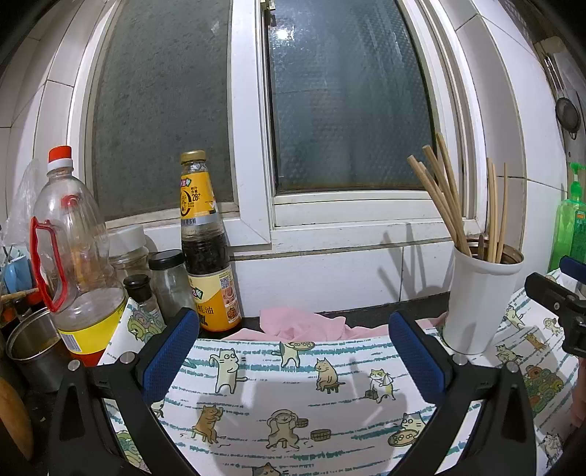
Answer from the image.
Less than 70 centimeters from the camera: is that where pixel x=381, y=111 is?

yes

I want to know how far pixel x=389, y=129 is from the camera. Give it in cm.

It's 34.7 centimeters away.

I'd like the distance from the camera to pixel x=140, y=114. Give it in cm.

Maybe 29.0 centimeters.

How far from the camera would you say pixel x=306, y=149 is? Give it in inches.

14.3 inches.

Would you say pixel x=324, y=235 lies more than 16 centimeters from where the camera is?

yes

